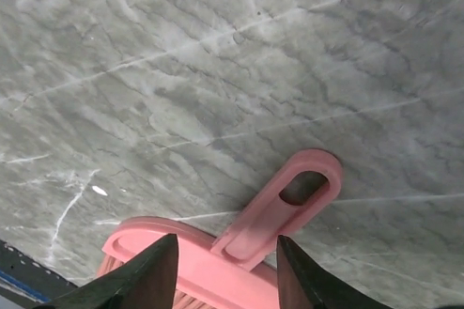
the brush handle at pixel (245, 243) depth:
6.9 inches
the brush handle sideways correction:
Right by 0.3 inches
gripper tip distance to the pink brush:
2.7 inches
